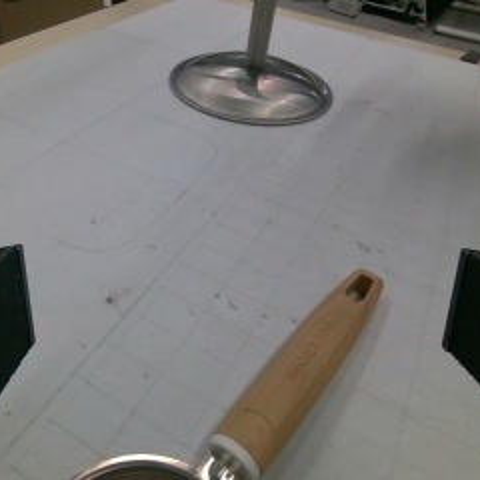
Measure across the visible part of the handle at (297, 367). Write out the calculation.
Actual size: about 2.3 cm
Opposite edges: (276, 352), (325, 387)
Size in the image = sqrt((325 - 276)^2 + (387 - 352)^2) = 60 px
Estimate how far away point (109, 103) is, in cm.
35.4
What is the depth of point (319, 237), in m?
0.26
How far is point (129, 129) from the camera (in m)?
0.33
